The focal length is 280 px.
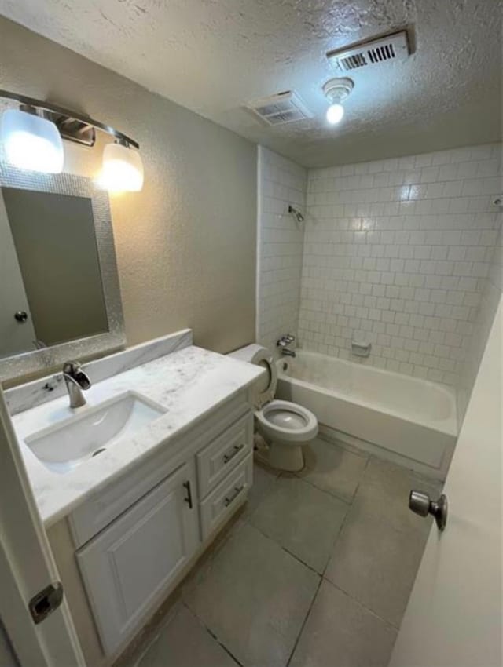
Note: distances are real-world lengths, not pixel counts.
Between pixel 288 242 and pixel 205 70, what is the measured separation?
149 cm

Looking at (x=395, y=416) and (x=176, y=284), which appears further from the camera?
(x=395, y=416)

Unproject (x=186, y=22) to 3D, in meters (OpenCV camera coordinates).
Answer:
(-0.20, -0.97, 0.87)

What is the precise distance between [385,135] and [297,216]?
901mm

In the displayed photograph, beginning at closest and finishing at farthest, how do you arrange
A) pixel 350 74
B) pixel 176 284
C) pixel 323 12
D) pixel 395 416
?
pixel 323 12, pixel 350 74, pixel 176 284, pixel 395 416

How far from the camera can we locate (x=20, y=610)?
39cm

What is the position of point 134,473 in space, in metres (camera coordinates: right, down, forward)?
(-0.36, 0.44, 0.87)

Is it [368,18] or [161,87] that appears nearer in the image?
[368,18]

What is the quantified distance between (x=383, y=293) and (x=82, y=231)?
225 cm

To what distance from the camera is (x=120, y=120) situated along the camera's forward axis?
119cm

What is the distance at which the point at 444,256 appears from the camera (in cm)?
215

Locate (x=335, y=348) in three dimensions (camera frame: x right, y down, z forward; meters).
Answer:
(0.84, 0.15, 2.83)

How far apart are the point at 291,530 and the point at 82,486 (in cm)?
124

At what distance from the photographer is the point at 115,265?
4.17 ft

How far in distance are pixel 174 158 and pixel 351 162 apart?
158cm

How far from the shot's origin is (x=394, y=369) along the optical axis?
8.36 ft

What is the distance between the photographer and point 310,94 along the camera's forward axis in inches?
50.0

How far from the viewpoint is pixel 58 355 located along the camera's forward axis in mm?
1140

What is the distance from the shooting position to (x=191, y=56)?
1031 millimetres

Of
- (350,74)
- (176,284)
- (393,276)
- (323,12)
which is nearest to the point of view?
(323,12)

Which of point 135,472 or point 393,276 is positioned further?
point 393,276

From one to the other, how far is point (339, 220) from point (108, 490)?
2558 mm

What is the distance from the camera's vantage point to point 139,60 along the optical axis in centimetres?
105
